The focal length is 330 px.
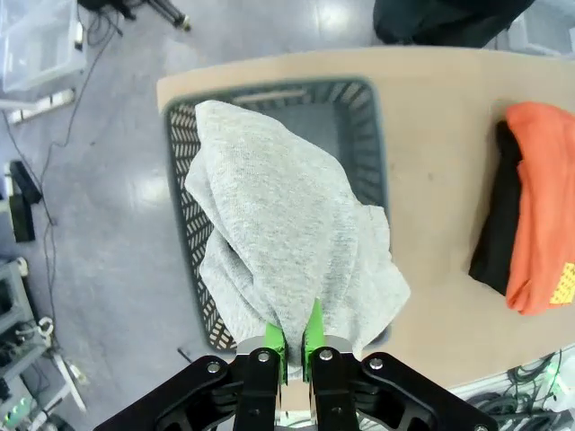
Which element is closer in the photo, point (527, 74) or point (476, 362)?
point (527, 74)

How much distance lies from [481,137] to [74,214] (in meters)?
1.70

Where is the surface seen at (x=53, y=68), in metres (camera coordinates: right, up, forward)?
(-1.093, 0.692, 1.121)

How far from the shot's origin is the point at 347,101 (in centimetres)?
39.2

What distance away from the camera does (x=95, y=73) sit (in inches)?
49.34

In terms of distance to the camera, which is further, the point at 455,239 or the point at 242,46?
the point at 242,46

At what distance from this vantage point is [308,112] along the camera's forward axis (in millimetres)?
417

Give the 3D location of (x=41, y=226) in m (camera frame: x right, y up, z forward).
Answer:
(-1.354, -0.057, 1.430)

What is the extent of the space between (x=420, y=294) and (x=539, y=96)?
389 millimetres

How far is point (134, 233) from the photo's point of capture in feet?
4.62

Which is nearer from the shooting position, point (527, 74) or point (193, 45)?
point (527, 74)

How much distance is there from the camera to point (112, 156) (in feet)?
4.38

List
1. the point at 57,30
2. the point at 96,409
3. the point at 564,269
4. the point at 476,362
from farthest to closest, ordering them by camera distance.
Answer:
the point at 96,409
the point at 57,30
the point at 476,362
the point at 564,269

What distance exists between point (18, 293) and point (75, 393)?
33.05 inches

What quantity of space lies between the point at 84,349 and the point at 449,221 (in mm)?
2045

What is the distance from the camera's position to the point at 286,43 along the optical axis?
1.21 metres

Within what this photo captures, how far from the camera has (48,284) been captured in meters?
1.50

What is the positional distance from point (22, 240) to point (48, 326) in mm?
565

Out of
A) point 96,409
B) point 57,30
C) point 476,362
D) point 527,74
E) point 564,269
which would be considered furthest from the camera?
point 96,409

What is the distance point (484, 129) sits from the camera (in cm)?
41.1

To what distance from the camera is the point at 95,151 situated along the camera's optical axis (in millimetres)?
1332

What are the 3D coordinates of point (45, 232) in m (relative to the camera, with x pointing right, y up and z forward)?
(-1.330, -0.086, 1.435)

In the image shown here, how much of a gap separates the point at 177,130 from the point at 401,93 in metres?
0.30
